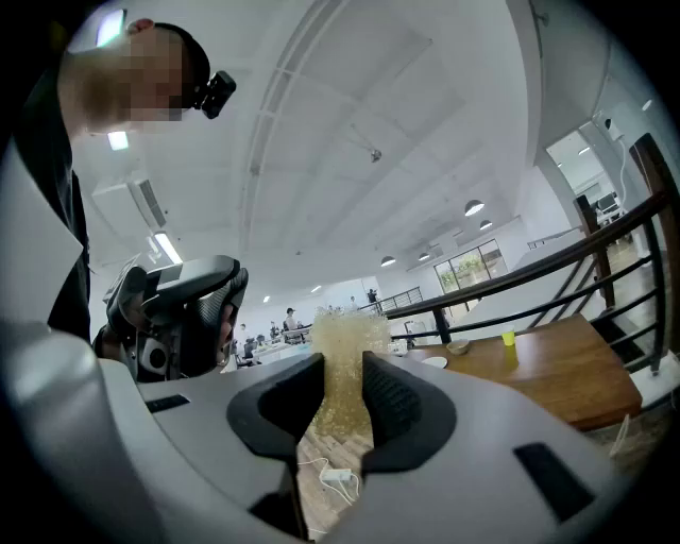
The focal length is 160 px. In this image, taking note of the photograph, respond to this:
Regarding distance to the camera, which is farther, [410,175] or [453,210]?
[453,210]

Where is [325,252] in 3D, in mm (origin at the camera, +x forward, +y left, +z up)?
(5228, 560, 713)

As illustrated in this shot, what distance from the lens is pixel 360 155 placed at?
2665 mm

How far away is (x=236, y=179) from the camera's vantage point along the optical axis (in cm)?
214.1

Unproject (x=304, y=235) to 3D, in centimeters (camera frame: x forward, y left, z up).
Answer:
(435.4, 107.1, 108.3)

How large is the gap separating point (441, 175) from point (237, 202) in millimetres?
4721

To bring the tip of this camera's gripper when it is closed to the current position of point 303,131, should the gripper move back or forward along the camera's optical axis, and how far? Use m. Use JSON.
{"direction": "forward", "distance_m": 1.852}

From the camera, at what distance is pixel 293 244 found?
4.56m

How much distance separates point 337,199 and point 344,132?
1.52 meters

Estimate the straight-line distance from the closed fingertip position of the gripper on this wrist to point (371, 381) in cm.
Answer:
3.4

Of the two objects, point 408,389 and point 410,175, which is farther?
point 410,175

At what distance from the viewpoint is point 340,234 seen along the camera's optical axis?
4.80 m

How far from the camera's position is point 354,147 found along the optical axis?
8.101 ft

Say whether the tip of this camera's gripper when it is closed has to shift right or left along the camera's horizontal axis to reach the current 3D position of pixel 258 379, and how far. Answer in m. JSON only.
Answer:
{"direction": "left", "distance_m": 0.033}

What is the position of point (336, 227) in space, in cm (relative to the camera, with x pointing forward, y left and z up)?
(448.2, 18.2, 132.0)

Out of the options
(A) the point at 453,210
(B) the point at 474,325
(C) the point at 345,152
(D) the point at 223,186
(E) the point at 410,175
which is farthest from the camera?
(A) the point at 453,210

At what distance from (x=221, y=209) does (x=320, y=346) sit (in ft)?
11.77

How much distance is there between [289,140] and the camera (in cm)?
202.1

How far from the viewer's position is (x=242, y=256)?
13.490 ft

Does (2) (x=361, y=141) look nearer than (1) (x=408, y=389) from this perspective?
No

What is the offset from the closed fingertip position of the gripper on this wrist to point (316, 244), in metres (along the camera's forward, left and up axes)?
(4.826, 0.825, 0.964)

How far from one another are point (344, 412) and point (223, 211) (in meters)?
3.65

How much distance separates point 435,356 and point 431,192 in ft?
15.16

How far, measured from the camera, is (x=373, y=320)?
12.0cm

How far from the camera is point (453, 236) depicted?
219.41 inches

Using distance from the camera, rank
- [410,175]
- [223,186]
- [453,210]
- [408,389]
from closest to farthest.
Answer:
[408,389] < [223,186] < [410,175] < [453,210]

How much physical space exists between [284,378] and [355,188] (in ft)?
12.76
